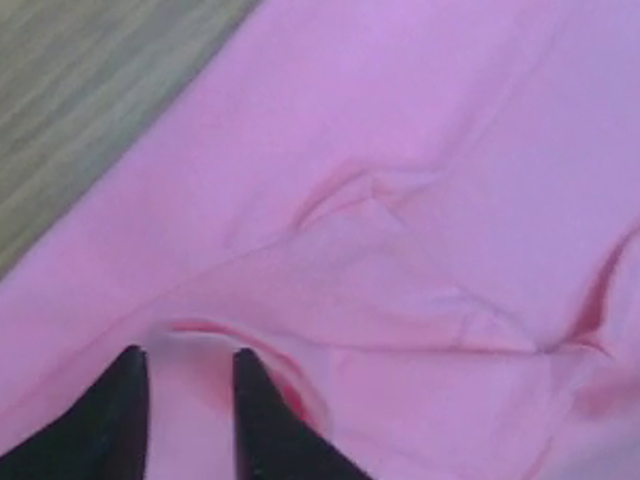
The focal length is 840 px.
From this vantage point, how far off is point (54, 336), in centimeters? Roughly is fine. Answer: Approximately 23 centimeters
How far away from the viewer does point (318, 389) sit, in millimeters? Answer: Approximately 255 millimeters
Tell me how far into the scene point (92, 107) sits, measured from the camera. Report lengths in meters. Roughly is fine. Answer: Approximately 0.24 meters
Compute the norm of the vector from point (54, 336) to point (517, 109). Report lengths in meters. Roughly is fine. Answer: Approximately 0.17 meters
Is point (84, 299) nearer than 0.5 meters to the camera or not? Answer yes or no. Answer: Yes
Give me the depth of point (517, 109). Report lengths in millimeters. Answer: Approximately 298 millimeters
